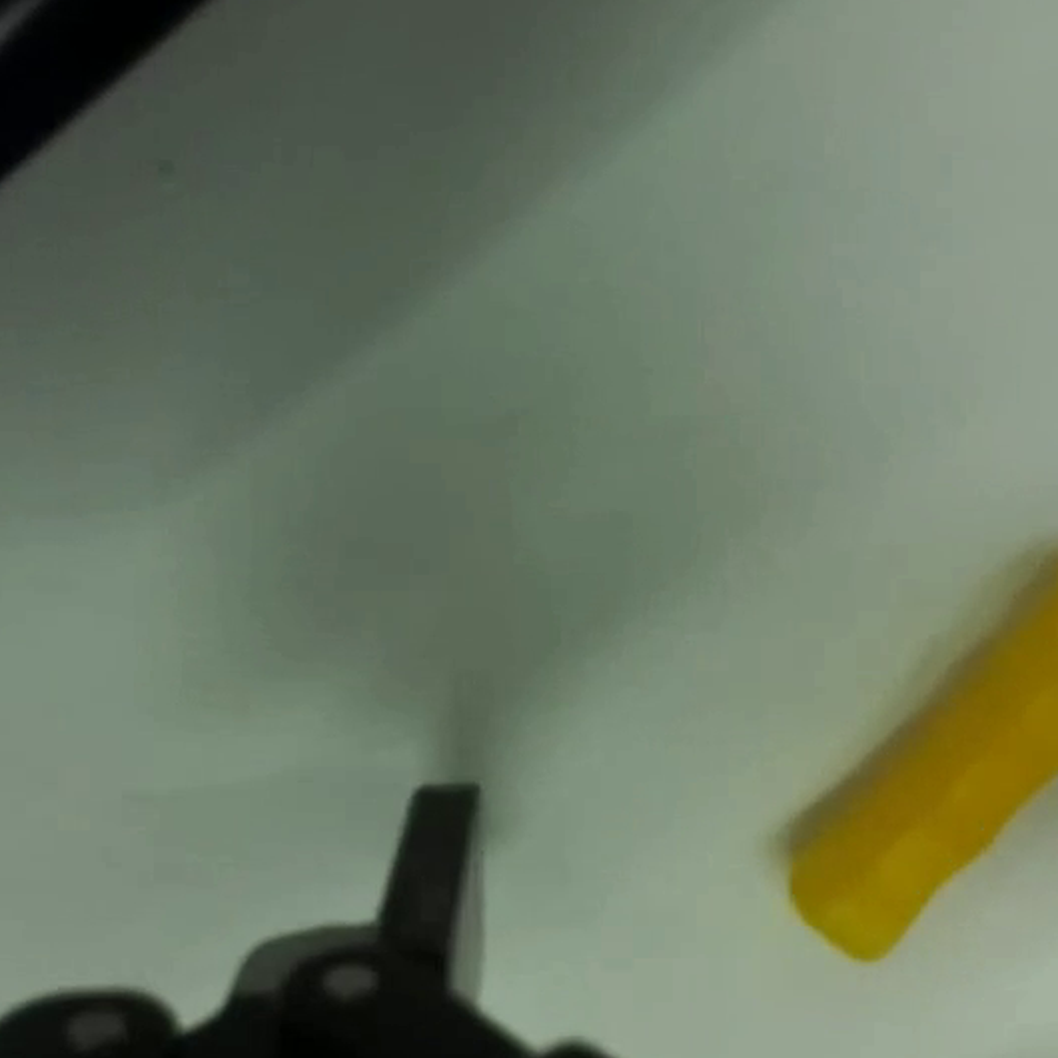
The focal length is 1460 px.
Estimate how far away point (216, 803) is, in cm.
17.1
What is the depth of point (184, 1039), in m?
0.12
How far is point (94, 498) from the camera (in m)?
0.16
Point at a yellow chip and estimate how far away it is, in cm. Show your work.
Position in the image: (987, 753)
Edge pixels: (932, 706), (1028, 798)
Size in the image = √((1028 − 932)² + (798 − 706)²) = 133 px
Physical size ≈ 1.5 cm
Distance = focal length × physical size ÷ size in the image = 1460 × 1.5 ÷ 133 = 16.5 cm
